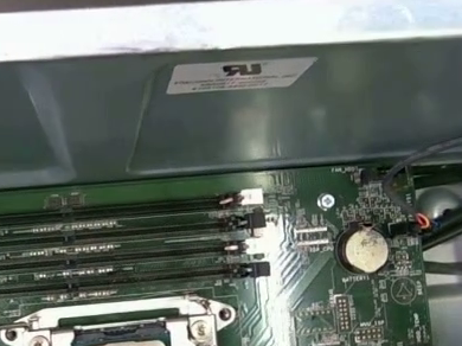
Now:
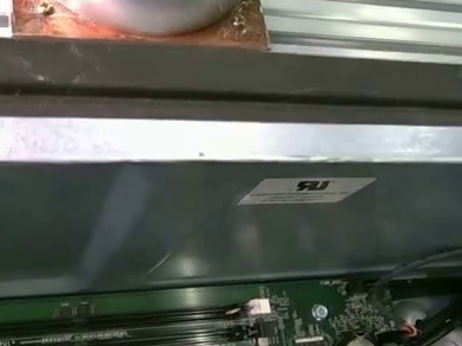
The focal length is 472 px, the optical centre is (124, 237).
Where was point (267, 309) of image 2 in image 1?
[258, 200]
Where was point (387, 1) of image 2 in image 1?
out of view
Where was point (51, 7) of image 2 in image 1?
out of view
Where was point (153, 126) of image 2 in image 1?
out of view
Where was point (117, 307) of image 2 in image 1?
[107, 197]
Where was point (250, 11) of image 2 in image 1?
out of view
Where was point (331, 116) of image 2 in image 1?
out of view
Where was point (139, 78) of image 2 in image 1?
out of view
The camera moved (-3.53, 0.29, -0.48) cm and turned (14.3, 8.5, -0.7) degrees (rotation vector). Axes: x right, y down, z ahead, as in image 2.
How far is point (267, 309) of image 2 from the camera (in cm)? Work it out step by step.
Match in image 1: (258, 200)
Lens distortion: small
Without the rotation = (258, 200) rotated by (-14.3, -8.5, 0.7) degrees = (185, 319)
Disparity in x = 185 - 267 = -82 px
Pixels from centre = 185 - 124 = 61 px
Depth = (focal length · move right - pixels from centre · move ahead) / disparity = (472 · (-3.53) - 61 · (-0.48)) / (-82) = (-1666.16 - (-29.28)) / (-82) = -1636.88 / (-82) = 20.0 cm
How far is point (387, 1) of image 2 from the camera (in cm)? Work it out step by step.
Match in image 1: out of view, so can't triangulate
Depth ≈ 33.1 cm
